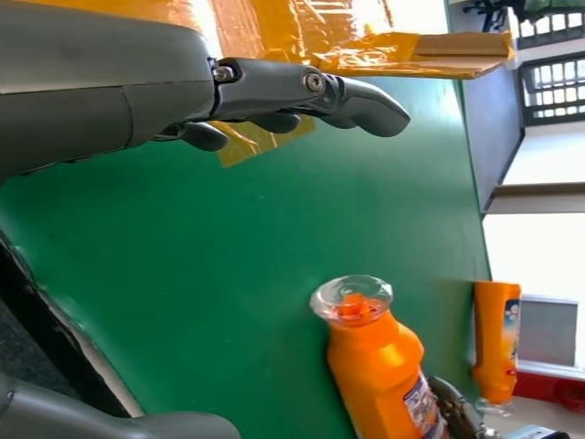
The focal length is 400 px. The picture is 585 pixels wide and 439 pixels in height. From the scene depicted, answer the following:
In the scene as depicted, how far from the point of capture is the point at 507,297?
636 mm

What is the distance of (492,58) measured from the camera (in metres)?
0.297

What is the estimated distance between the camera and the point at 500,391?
66.0 centimetres

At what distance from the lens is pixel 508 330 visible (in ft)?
2.106

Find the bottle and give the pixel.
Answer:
(379, 367)
